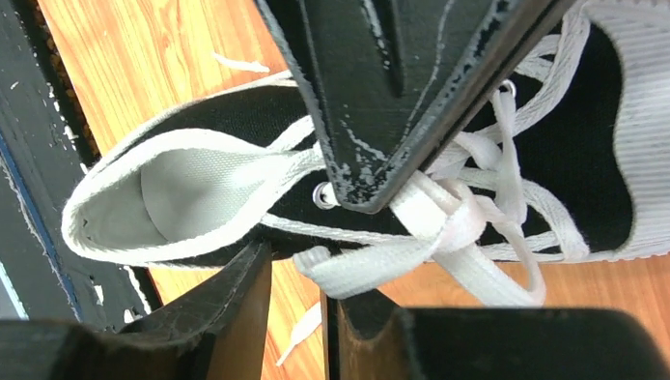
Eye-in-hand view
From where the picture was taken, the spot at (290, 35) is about 7.8 centimeters away.
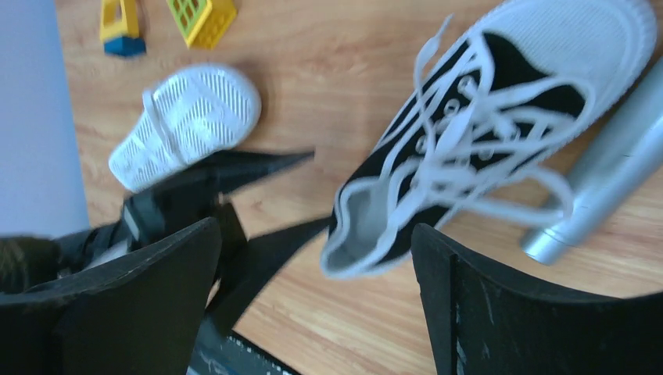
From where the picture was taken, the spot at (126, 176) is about 42.8 centimeters away.
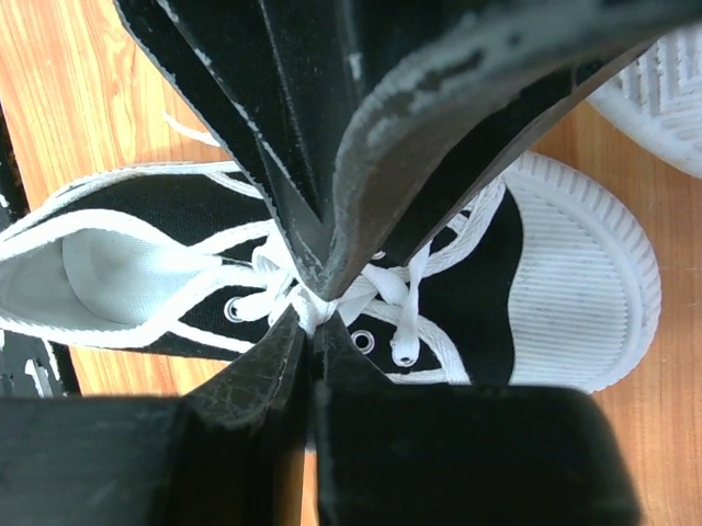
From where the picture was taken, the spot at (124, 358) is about 25.8 centimeters away.
